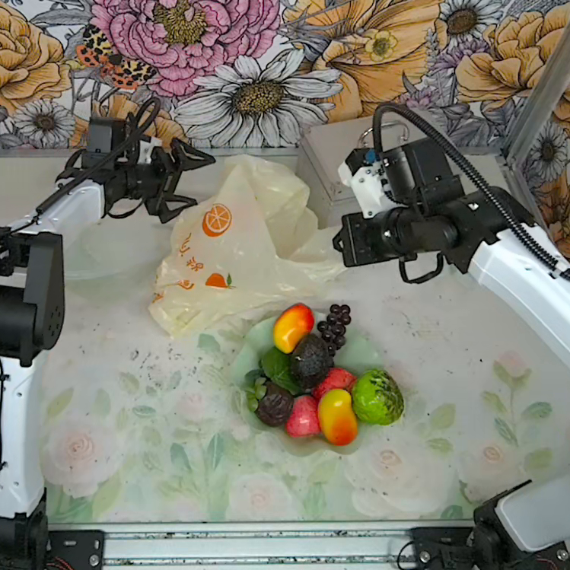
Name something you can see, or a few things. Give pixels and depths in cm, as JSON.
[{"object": "pink red peach", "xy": [303, 421], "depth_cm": 81.5}, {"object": "dark avocado", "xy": [313, 357], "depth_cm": 83.0}, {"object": "dark purple grape bunch", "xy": [332, 329], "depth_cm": 90.5}, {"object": "dark brown mangosteen", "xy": [275, 407], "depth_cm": 80.8}, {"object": "green leaf fruit", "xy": [277, 365], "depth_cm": 86.4}]
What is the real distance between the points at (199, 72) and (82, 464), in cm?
72.1
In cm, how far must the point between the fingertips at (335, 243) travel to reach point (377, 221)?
12.4
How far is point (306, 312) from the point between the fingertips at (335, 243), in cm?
13.9
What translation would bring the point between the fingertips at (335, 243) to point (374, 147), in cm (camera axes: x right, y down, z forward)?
2.8, -12.7, -10.5
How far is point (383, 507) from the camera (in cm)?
80.3
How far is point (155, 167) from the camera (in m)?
0.94
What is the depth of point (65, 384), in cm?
91.6
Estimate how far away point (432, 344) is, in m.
0.97
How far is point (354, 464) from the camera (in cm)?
83.5
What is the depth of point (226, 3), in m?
1.03
